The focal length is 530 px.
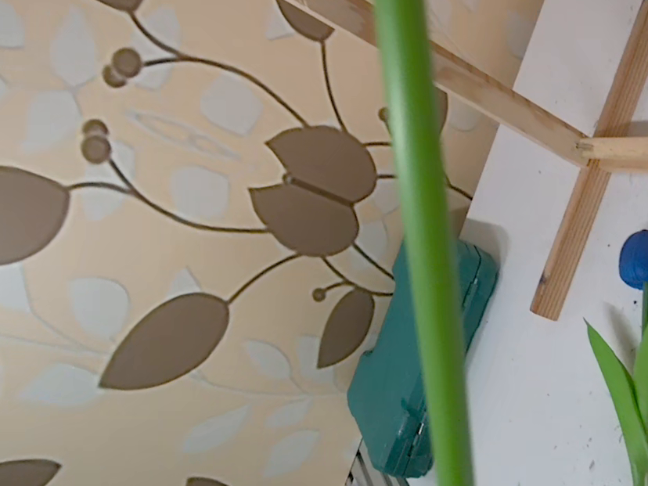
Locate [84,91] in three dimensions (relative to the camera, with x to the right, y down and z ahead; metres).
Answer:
(-0.234, -0.146, 0.630)

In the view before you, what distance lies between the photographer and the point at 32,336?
0.664 meters

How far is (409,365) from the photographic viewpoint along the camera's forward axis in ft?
1.828

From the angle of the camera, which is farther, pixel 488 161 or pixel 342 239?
pixel 342 239

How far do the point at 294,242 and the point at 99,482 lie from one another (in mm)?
347

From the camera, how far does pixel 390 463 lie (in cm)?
54.8

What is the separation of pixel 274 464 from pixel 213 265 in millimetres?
267

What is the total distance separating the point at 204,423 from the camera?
712 millimetres

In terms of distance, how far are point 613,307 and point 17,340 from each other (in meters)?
0.612

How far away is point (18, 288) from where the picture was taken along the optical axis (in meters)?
0.652

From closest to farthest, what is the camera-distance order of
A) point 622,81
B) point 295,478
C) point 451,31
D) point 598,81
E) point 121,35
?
1. point 622,81
2. point 598,81
3. point 121,35
4. point 451,31
5. point 295,478

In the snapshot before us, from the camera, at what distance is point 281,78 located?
2.127ft

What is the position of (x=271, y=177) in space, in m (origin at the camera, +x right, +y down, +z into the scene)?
(-0.054, -0.073, 0.663)

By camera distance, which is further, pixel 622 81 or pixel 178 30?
pixel 178 30

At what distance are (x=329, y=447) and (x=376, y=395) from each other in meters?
0.170

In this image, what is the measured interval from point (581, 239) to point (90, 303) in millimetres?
530

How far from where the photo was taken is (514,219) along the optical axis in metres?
0.532

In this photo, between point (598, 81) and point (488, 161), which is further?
point (488, 161)

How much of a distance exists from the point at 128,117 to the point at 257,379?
320 millimetres

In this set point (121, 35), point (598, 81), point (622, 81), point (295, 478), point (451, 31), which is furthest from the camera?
point (295, 478)

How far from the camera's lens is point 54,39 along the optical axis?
2.033ft

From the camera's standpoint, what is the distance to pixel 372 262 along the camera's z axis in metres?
0.702

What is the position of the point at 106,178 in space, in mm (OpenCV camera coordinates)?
(-219, -64, 644)
